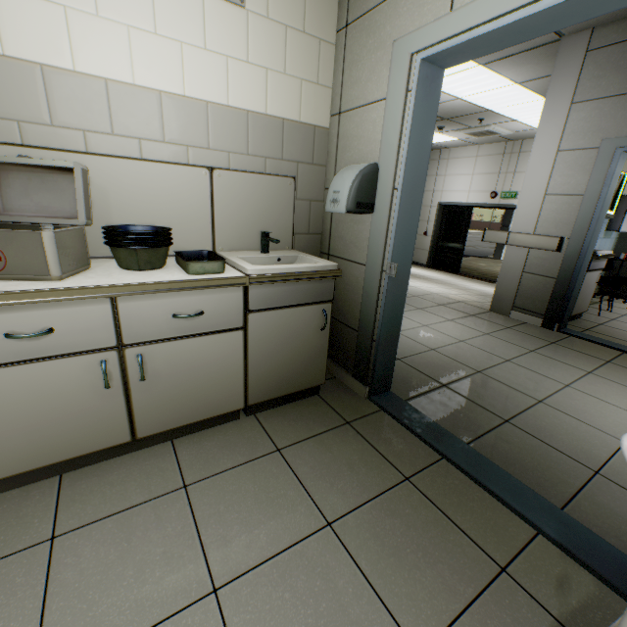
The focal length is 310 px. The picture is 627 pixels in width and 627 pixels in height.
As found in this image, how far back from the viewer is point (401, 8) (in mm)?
1665

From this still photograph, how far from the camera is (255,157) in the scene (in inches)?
81.7

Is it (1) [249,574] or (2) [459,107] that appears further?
(2) [459,107]

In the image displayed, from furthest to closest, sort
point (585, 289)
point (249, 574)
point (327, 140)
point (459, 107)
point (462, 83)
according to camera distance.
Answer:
point (459, 107) > point (462, 83) > point (585, 289) > point (327, 140) > point (249, 574)

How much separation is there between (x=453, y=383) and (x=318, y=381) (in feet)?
3.88

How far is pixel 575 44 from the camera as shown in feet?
11.4

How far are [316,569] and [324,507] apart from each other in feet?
0.87

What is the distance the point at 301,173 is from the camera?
7.50 ft

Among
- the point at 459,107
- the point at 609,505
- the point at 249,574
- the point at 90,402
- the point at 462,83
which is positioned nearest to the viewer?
the point at 249,574

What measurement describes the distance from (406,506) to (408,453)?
37 centimetres

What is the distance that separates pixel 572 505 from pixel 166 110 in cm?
297

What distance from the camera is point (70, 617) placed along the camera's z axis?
103 cm

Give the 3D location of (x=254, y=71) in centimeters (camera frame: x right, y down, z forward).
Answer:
(-36, -148, 192)

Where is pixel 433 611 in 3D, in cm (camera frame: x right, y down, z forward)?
(42, 105, 111)

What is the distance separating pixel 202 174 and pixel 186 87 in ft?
1.47

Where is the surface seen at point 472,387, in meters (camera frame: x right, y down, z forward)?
(1.30, 0.60, 2.56)

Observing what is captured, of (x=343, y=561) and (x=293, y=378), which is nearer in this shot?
(x=343, y=561)

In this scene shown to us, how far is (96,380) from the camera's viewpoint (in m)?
1.45

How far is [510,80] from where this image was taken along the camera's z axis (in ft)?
15.8

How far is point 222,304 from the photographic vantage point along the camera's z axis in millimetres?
1658

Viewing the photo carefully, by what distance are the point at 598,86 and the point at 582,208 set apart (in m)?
1.26

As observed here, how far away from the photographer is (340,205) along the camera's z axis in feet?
6.33

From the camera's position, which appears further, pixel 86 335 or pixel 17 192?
pixel 17 192
